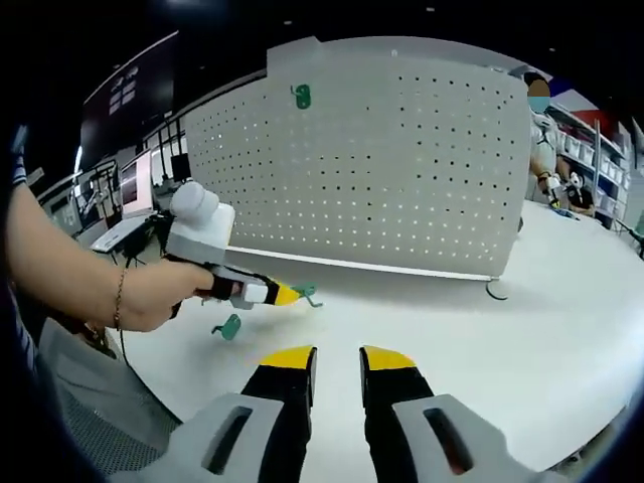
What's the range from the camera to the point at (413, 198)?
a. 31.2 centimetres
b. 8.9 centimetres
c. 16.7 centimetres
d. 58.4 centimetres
a
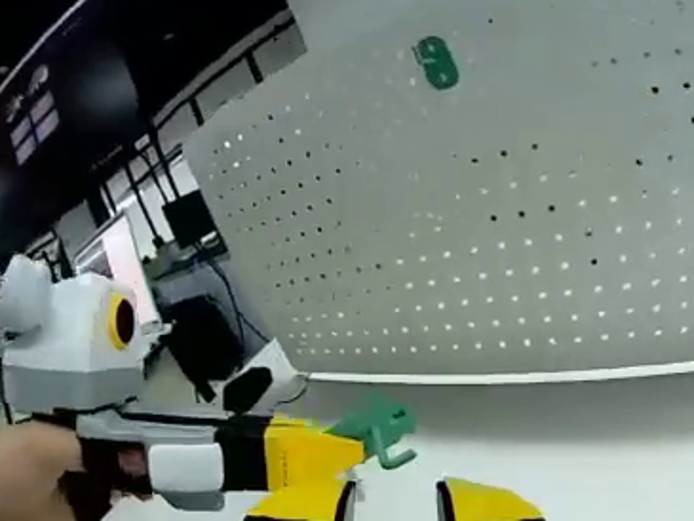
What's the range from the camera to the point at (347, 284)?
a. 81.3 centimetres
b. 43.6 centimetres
b
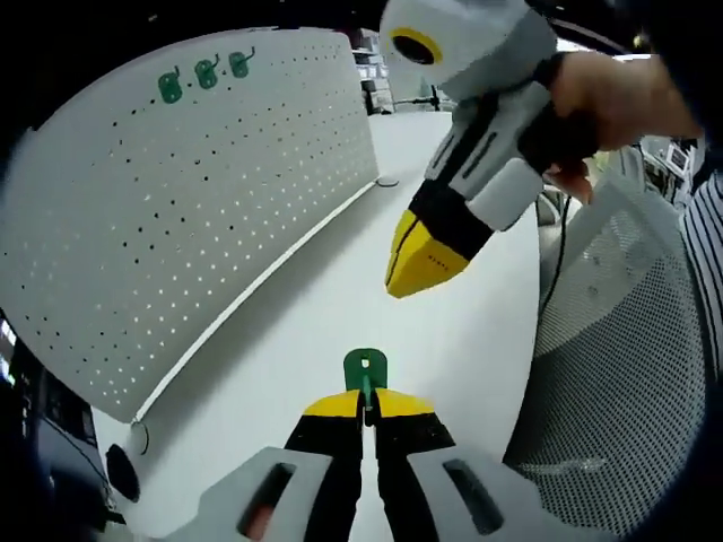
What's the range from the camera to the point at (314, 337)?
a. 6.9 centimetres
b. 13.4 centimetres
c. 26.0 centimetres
c
